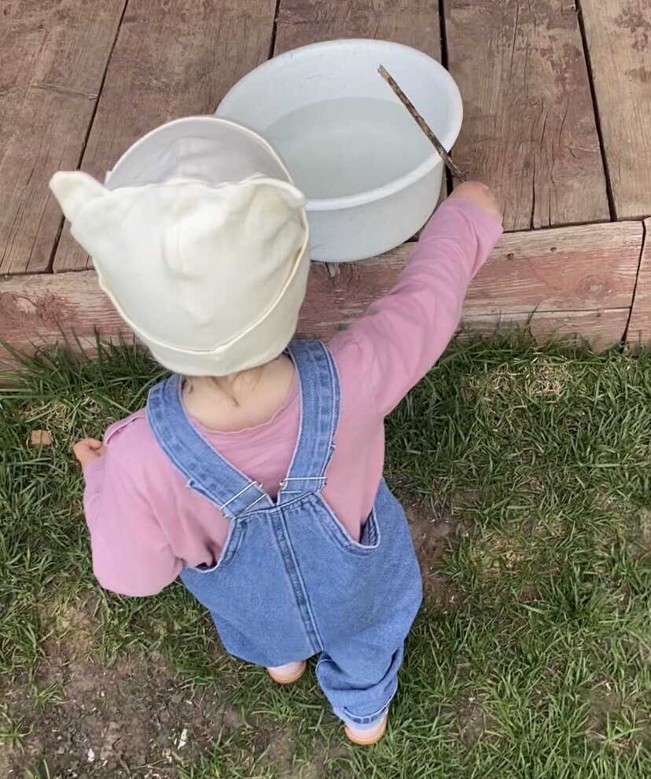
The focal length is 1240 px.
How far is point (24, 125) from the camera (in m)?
2.015
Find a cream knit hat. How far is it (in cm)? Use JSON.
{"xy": [196, 244], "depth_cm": 105.2}
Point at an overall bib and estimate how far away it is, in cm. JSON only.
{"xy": [301, 555], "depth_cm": 131.9}
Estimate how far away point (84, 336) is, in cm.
194.6
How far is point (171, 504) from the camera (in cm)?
124.0
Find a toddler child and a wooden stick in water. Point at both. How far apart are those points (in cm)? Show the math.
Toddler child: at (262, 409), depth ≈ 120.5 cm
Wooden stick in water: at (422, 124), depth ≈ 139.0 cm
Offset across the image ≈ 35.9 cm
Depth offset = 139.0 - 120.5 = 18.5 cm
Straight-line distance = √(offset across the image² + depth offset²) = √(35.9² + 18.5²) = 40.4 cm
